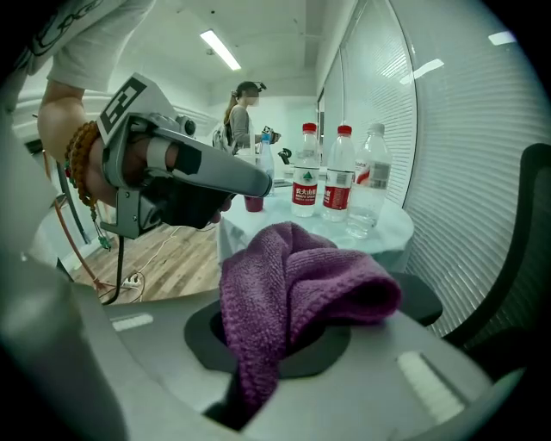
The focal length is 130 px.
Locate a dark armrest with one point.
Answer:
(422, 297)

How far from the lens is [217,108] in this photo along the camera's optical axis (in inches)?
134.31

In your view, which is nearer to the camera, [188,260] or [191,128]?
[191,128]

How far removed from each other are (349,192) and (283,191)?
314 mm

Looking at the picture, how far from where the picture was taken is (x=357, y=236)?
0.26 meters

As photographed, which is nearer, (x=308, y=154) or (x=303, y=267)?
(x=303, y=267)

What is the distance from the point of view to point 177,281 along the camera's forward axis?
2.922ft

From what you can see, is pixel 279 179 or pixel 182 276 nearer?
pixel 279 179

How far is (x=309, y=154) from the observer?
281mm

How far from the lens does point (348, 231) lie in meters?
0.28

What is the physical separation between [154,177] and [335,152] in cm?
33.0

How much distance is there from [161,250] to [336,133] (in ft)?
8.99

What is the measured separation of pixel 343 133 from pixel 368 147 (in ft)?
0.27

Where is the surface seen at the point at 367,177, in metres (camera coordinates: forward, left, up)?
(0.205, -0.172, 0.074)

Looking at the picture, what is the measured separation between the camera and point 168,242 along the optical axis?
1.34 metres

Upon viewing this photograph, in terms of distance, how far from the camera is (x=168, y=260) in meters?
1.08

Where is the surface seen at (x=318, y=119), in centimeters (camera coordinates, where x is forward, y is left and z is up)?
(292.5, -121.5, 265.9)

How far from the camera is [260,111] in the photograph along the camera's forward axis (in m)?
3.30
